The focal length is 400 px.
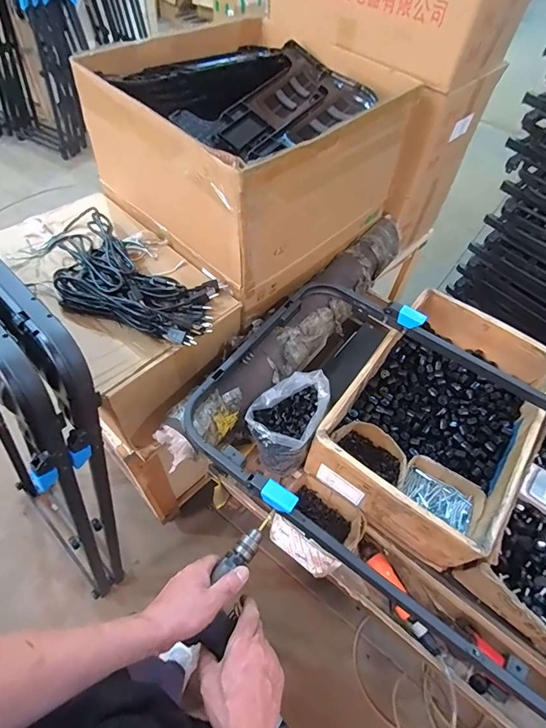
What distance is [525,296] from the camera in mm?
1596

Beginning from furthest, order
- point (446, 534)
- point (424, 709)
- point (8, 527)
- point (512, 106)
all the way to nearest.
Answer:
point (512, 106), point (8, 527), point (424, 709), point (446, 534)

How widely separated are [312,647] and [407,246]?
1361mm

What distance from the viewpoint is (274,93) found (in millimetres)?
930

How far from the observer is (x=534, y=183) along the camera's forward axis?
1.422m

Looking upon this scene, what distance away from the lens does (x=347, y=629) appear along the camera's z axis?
1321 mm

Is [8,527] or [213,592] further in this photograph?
[8,527]

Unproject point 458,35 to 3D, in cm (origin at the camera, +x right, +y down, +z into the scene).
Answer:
(37.9, -67.3, 82.2)

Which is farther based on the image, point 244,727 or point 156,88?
point 156,88

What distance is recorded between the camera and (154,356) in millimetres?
766

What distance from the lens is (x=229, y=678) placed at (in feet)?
1.579

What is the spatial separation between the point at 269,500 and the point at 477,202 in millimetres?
2302

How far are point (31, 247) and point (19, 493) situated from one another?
3.467 ft

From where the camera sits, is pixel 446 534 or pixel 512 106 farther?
pixel 512 106

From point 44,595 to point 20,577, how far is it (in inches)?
4.79

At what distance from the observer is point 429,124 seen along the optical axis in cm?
96.1

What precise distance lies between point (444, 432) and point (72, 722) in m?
0.819

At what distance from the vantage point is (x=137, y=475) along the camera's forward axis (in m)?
1.029

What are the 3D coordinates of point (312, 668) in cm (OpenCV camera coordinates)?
(12.3, 95.1, 127.0)

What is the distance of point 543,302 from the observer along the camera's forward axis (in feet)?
5.081

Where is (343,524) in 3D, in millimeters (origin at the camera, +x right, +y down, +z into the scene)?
(148, 338, 851)

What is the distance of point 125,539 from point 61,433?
94.8 centimetres

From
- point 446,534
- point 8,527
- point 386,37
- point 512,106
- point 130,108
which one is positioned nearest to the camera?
point 446,534
